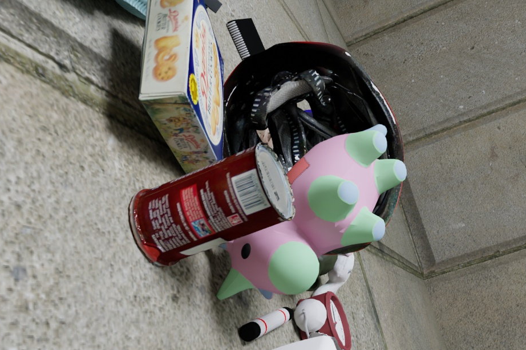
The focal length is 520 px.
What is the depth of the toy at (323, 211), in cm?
53.8
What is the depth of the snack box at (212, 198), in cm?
44.4
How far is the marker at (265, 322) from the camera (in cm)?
60.6
